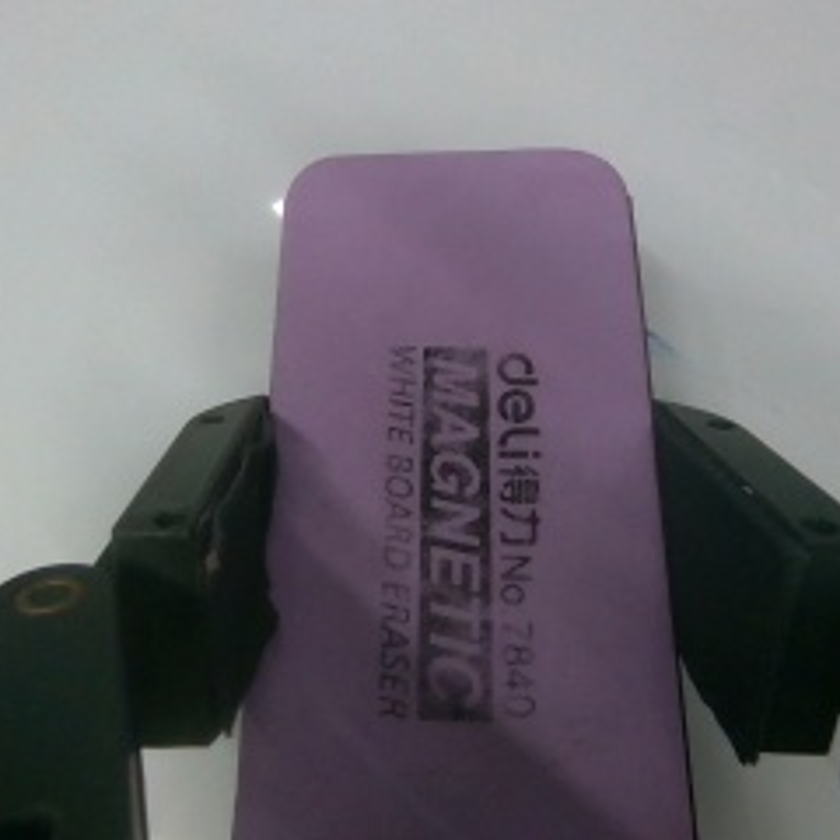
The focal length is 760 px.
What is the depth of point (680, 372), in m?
0.129
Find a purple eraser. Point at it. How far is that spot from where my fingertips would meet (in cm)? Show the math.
Where the fingertips would meet: at (440, 463), depth ≈ 11.2 cm
Purple eraser: at (460, 712), depth ≈ 7.8 cm
Ahead = object depth - fingertip depth = 7.8 - 11.2 = -3.4 cm
Right of the fingertips ≈ -0.1 cm
Down from the fingertips ≈ 2.3 cm
Straight-line distance = √(ahead² + right² + down²) = √((-3.4)² + (-0.1)² + 2.3²) = 4.1 cm
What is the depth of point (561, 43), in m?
0.155
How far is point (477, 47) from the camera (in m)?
0.156
